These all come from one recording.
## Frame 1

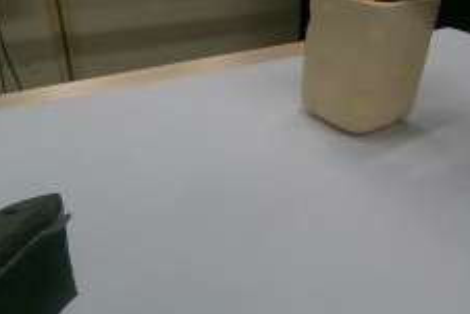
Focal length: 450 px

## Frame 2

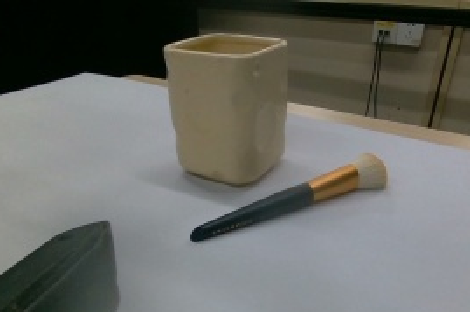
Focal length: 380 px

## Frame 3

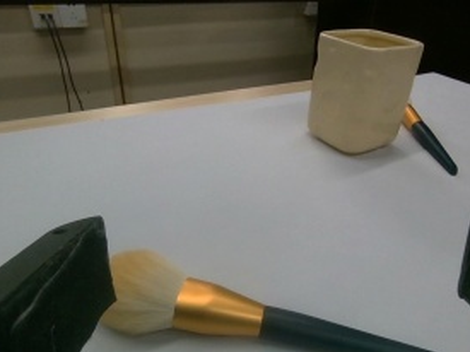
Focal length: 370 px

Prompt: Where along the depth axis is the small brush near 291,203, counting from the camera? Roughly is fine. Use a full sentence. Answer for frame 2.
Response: From the lens, the small brush near 291,203 is about 29 cm away.

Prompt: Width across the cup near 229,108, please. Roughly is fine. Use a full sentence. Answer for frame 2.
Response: The width of the cup near 229,108 is 9 cm.

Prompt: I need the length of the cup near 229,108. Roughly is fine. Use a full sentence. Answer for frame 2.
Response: A ruler laid along the cup near 229,108 would read about 14 cm.

